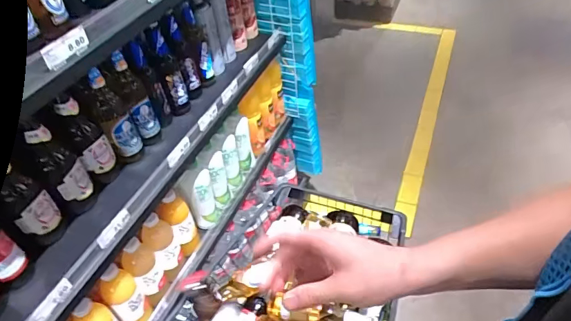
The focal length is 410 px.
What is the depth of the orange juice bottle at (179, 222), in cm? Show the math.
Endpoints: (164, 196), (197, 247)
Real span ≈ 16.9 cm
Apparent span = √((197 − 164)² + (247 − 196)²) = 61 px
Distance from the camera = focal length × real span ÷ apparent span = 410 × 16.9 ÷ 61 = 113.6 cm
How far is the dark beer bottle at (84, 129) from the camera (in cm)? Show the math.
Endpoints: (56, 97), (111, 171)
Real span ≈ 20.5 cm
Apparent span = √((111 − 56)² + (171 − 97)²) = 92 px
Distance from the camera = focal length × real span ÷ apparent span = 410 × 20.5 ÷ 92 = 91.4 cm
